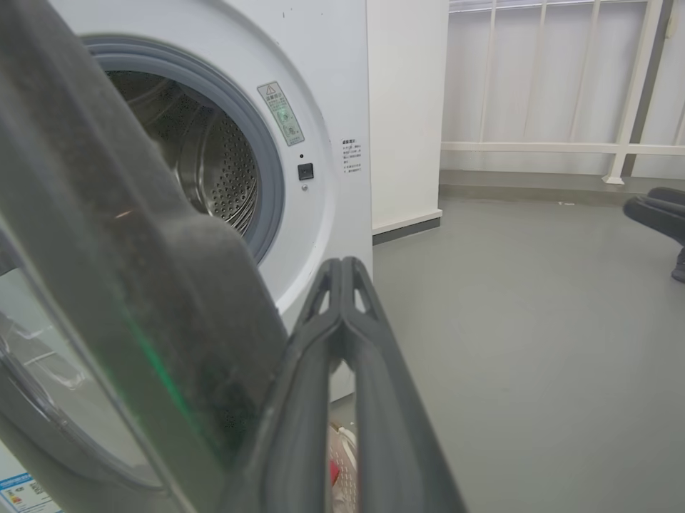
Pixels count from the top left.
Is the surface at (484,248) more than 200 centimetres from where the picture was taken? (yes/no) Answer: no
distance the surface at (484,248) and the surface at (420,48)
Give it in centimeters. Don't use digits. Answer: seventy-one centimetres
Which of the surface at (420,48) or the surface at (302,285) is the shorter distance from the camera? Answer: the surface at (302,285)
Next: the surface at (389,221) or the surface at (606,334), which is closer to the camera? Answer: the surface at (606,334)
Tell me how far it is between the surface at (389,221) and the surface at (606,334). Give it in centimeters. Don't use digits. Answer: seventy-five centimetres
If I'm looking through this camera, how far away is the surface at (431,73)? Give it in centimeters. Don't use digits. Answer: one hundred fourteen centimetres
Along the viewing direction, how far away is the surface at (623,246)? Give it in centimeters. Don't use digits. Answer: one hundred eighteen centimetres
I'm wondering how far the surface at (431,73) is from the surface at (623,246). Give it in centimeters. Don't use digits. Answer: ninety centimetres
